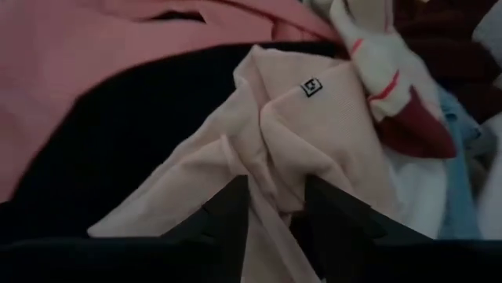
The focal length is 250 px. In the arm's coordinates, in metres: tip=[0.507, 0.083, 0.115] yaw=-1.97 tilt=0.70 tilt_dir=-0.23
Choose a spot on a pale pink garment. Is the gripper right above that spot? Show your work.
Pale pink garment: at (298, 134)
Where the gripper would land: (277, 186)
Gap right in the picture ~ 0.009 m
Gap up in the picture ~ 0.016 m
Picture right, in the arm's axes = (cos(yaw), sin(yaw)) = (cos(-1.97), sin(-1.97)) = (-0.389, -0.921)
Picture up, in the arm's axes = (-sin(yaw), cos(yaw)) = (0.921, -0.389)
Move = gap right * picture right + gap up * picture up = 0.009 * (-0.389, -0.921) + 0.016 * (0.921, -0.389) = (0.011, -0.015) m
Goal = tip + move = (0.507, 0.083) + (0.011, -0.015) = (0.518, 0.068) m
Distance to move = sqrt(0.011**2 + (-0.015)**2) = 0.019 m
Lined up (within 0.02 m)? 0.019 < 0.02, so yes
